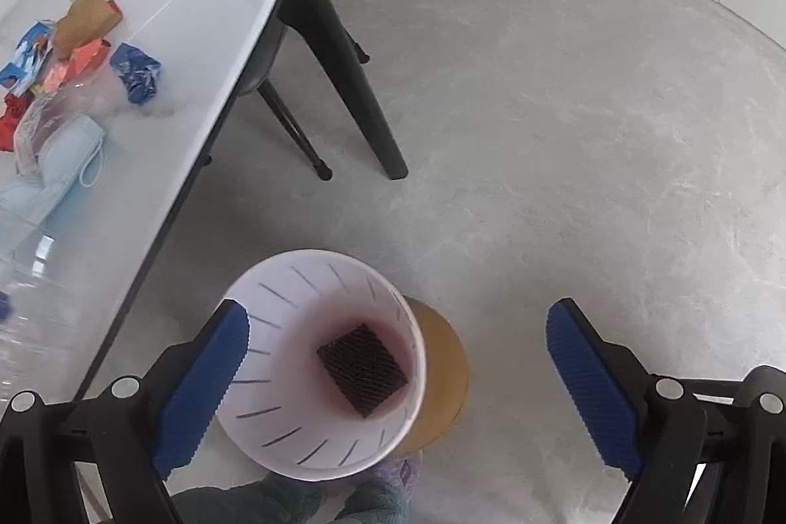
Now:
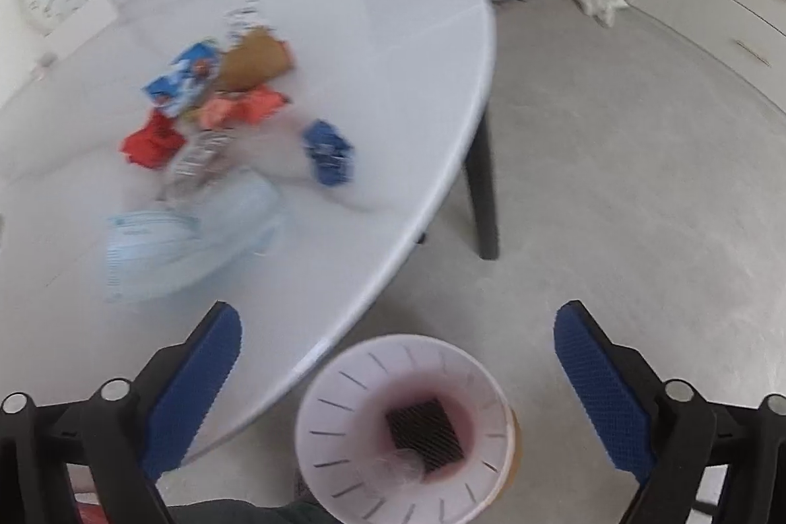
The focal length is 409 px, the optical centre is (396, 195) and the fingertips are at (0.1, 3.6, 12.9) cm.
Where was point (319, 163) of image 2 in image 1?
[128, 86]
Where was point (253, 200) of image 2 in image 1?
[80, 139]
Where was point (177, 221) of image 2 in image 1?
[28, 183]
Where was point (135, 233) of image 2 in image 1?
out of view
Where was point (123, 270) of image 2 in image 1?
out of view
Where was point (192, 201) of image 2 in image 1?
[38, 162]
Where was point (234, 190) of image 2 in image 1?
[66, 136]
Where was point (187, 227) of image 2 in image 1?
[36, 186]
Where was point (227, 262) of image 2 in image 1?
[62, 199]
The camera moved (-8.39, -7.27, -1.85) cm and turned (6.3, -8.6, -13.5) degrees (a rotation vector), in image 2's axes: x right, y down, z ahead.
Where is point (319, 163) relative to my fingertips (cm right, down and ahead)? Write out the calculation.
Match in image 1: (128, 86)
Lens distortion: too large to triangulate
Depth by eye ≈ 31.8 cm
Right of the camera = (x - centre x) × depth / focal length = (319 - 396) × 31.8 / 409 = -6.0 cm
Down from the camera = (y - centre y) × depth / focal length = (163 - 195) × 31.8 / 409 = -2.5 cm
From the fingertips = (right, down, depth) - fingertips = (-6.0, -2.5, 31.8) - (0.1, 3.6, 12.9) = (-6.1, -6.1, 18.9) cm
Would closing now pinch that exact spot? no
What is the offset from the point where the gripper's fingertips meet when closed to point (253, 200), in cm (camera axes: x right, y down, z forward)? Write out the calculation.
Match in image 1: (80, 139)
Lens distortion: too large to triangulate
Depth by eye ≈ 31.8 cm
Right of the camera ≈ -11.6 cm
Down from the camera ≈ 0.4 cm
From the fingertips = (right, down, depth) - fingertips = (-11.6, 0.4, 31.8) - (0.1, 3.6, 12.9) = (-11.7, -3.2, 18.9) cm
Would closing now pinch that exact spot? no
